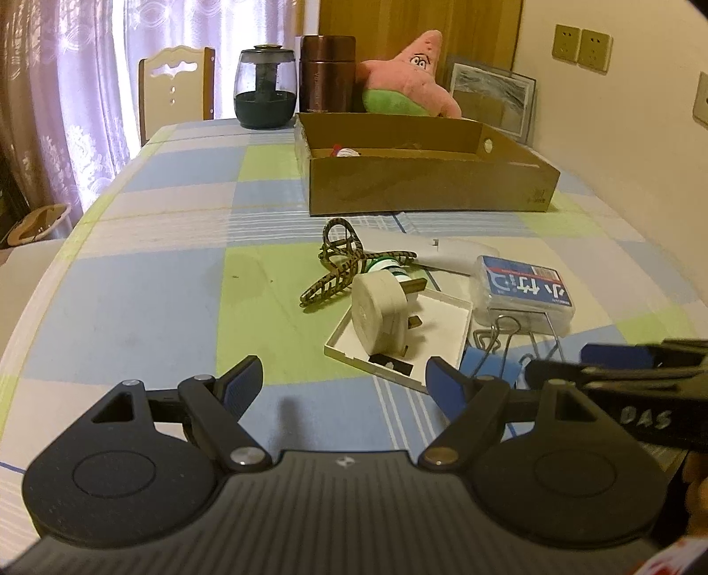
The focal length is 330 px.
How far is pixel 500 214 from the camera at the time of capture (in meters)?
0.38

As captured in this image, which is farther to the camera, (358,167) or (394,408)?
(358,167)

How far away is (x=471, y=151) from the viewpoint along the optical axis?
0.55 meters

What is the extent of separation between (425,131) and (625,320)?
0.42 m

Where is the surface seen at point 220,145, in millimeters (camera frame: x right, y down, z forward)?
(-211, -229, 497)

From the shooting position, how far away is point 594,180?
49.8 centimetres

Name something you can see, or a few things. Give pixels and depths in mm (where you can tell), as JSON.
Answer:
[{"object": "flat white tray", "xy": [447, 336], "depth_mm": 227}, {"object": "dark glass jar", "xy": [265, 89]}, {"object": "chair", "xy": [176, 89], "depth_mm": 996}, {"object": "white plug", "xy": [380, 310], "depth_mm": 181}, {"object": "pink star plush", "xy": [411, 75], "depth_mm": 538}, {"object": "brown flask", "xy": [327, 75], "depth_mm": 531}]

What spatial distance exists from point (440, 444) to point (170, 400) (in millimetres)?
77

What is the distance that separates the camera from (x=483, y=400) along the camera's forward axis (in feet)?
0.27

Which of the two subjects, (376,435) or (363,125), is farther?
(363,125)

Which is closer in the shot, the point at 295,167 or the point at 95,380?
the point at 95,380

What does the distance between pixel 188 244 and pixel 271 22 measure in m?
1.37

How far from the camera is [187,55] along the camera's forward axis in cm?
91.8

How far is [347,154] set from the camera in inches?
14.30

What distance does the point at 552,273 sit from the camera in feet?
0.80

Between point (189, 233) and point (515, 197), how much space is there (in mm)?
385

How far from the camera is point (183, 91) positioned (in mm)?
1001

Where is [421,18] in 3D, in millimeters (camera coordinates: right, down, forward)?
(169, -583, 546)
